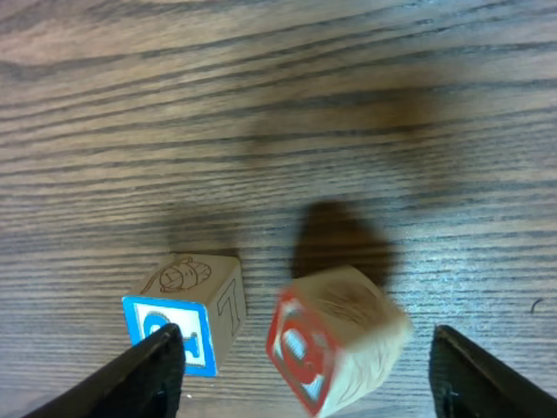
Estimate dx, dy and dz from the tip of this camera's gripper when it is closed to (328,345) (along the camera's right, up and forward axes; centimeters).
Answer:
(0.7, -0.3, 0.8)

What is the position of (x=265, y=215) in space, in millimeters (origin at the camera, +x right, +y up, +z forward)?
(-4, -2, 134)

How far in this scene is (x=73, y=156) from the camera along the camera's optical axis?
146mm

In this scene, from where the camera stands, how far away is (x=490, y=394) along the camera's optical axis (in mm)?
63

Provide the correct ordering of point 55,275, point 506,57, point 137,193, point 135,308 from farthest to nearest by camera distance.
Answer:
point 55,275
point 137,193
point 135,308
point 506,57

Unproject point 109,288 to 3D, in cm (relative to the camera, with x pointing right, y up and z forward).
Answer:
(-7.2, -3.4, 16.7)

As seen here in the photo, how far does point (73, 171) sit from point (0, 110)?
3.4 cm

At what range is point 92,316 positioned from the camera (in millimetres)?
176

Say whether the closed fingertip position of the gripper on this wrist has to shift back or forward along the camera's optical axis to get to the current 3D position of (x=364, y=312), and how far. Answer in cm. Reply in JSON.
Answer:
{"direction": "forward", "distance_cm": 1.7}

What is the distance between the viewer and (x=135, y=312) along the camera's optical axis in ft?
0.410

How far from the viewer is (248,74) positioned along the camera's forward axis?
118mm

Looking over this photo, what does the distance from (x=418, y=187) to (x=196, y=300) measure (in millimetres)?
78

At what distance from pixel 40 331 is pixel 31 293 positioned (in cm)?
2.2

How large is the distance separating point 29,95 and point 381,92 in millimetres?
125

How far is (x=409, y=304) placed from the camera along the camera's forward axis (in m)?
0.132

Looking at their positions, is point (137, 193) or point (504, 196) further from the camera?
point (137, 193)

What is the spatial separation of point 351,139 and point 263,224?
43 millimetres

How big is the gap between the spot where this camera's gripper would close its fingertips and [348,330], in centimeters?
1.7

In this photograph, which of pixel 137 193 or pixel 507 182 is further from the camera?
pixel 137 193

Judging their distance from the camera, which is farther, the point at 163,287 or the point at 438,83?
the point at 163,287

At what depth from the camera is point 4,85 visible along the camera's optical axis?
0.143m

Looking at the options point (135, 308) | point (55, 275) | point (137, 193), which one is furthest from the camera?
point (55, 275)

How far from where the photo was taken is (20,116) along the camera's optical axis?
0.146 m

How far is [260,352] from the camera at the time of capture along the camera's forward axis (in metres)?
0.158

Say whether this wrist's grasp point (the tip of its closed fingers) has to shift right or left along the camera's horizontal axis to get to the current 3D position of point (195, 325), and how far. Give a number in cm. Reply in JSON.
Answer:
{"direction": "left", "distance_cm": 3.3}

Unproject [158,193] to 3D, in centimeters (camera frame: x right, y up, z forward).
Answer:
(-4.4, 0.6, 14.2)

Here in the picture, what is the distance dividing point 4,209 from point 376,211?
0.503ft
